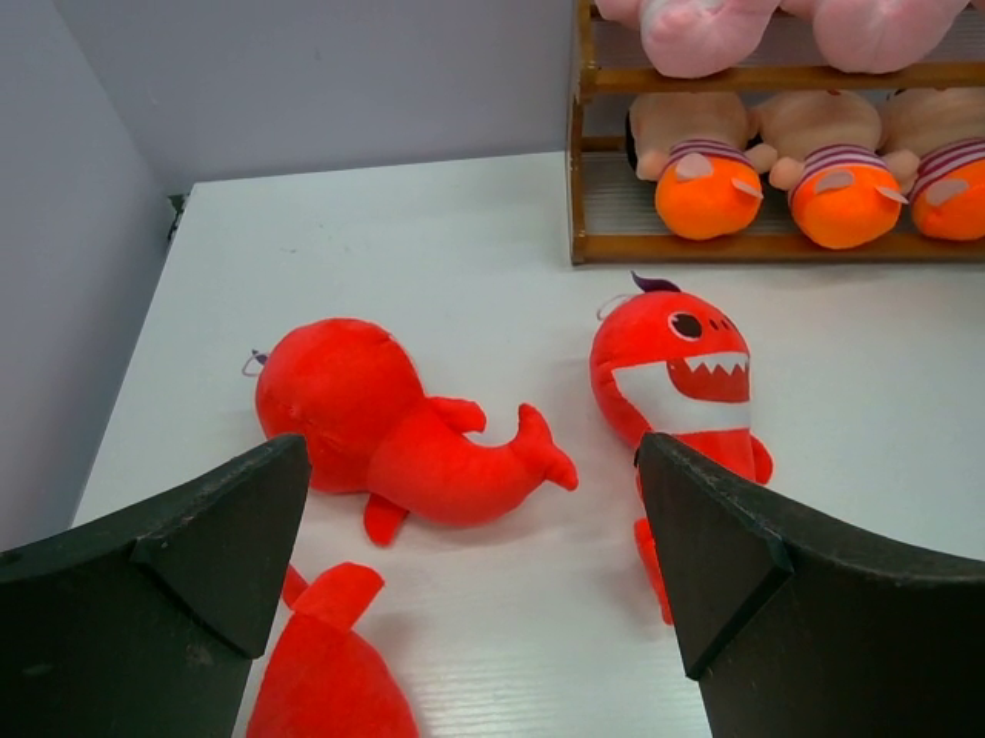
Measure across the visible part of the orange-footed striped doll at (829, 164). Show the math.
Real size ≈ 9.6 cm
Endpoints: (785, 192), (880, 132)
Apparent size = √((880 − 785)² + (192 − 132)²) = 112 px
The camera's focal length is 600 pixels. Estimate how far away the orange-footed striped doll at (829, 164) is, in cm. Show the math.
Depth = focal length × real size ÷ apparent size = 600 × 9.6 ÷ 112 = 51.4 cm
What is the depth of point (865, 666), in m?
0.062
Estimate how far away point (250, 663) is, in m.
0.117
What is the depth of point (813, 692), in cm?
7.3
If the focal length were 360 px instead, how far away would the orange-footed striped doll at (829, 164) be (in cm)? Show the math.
Depth = focal length × real size ÷ apparent size = 360 × 9.6 ÷ 112 = 30.9 cm
